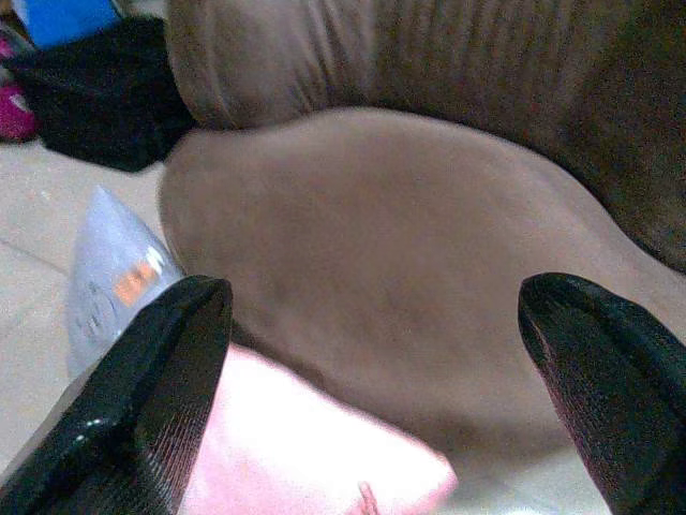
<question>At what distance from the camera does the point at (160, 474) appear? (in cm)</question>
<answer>6.7 cm</answer>
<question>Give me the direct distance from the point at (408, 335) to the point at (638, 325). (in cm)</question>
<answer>39.8 cm</answer>
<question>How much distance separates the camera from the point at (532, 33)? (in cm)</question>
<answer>67.2 cm</answer>
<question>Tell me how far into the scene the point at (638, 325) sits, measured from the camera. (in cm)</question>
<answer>7.0 cm</answer>
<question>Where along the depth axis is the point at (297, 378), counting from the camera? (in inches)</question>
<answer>19.2 in</answer>
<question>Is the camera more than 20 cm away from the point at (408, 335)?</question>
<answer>yes</answer>
